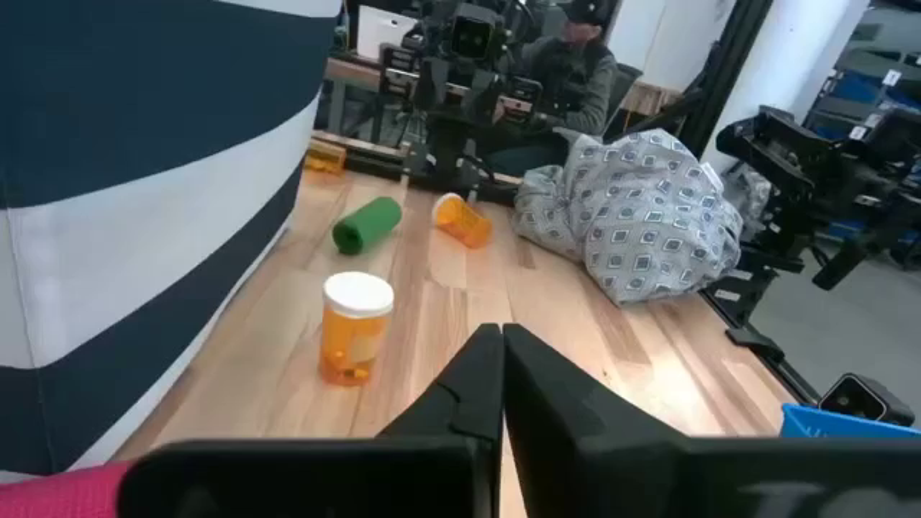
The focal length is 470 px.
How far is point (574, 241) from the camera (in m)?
0.591
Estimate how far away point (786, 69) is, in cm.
448.0
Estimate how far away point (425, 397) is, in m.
0.070
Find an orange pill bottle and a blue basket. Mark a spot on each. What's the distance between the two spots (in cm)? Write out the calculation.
Orange pill bottle: pixel (356, 292), depth ≈ 30.9 cm
Blue basket: pixel (808, 422), depth ≈ 32.6 cm
Difference in the image plane ≈ 32.8 cm
Depth difference = 32.6 - 30.9 = 1.7 cm
Total distance = sqrt(difference in the image plane^2 + depth difference^2) = sqrt(32.8^2 + 1.7^2) = 32.8 cm
